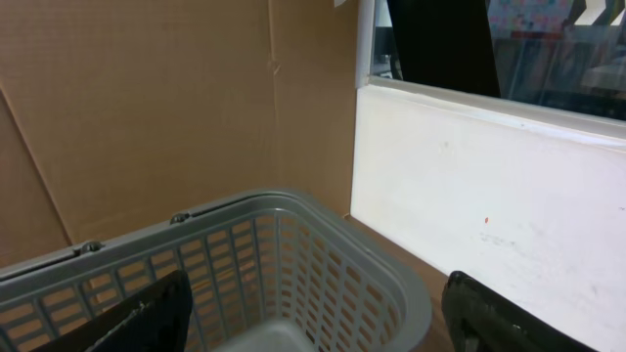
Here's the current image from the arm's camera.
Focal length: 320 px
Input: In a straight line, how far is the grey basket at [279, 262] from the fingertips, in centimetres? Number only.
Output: 41.6
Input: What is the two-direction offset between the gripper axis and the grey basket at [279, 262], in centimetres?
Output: 5.6 left, 26.6 down
